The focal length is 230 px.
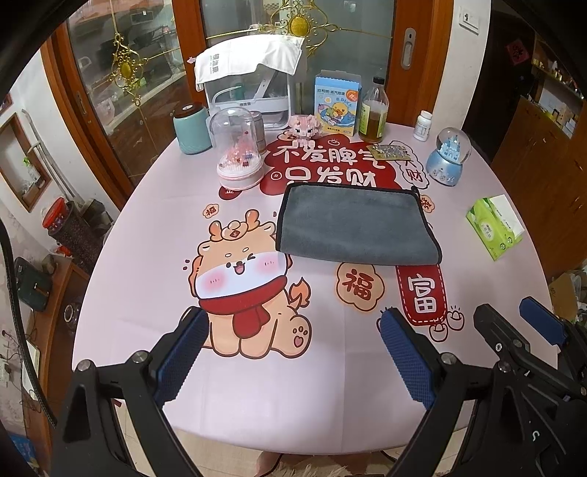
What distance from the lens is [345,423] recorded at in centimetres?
23.4

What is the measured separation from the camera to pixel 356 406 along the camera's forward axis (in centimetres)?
24.6

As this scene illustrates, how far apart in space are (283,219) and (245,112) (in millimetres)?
228

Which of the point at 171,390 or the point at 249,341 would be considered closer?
the point at 171,390

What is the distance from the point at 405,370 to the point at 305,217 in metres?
0.348

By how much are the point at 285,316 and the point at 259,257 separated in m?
0.114

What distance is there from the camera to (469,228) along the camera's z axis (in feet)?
1.326

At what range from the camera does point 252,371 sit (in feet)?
0.920

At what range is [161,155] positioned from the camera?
1.972 ft

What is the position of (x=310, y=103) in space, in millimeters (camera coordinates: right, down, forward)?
(68, -523, 691)

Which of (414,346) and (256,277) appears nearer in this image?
(414,346)

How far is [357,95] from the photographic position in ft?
1.572

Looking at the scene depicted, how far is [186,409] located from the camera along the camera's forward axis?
24.4cm

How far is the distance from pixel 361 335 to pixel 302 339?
0.088 meters

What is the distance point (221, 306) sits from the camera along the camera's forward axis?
33.5 cm

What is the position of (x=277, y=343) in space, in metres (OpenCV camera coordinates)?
(-0.020, 0.135, 0.303)

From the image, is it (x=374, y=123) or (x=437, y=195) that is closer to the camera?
(x=437, y=195)

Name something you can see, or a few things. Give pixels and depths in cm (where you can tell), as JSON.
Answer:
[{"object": "snow globe", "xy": [448, 158], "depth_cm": 42.7}, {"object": "domed ornament", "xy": [240, 154], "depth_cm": 42.9}, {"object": "glass bottle", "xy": [374, 112]}, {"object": "teal canister", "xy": [192, 128], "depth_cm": 50.5}, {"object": "pink printed tablecloth", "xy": [147, 257], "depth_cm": 38.9}, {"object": "small white pill bottle", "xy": [424, 126], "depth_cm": 55.2}]
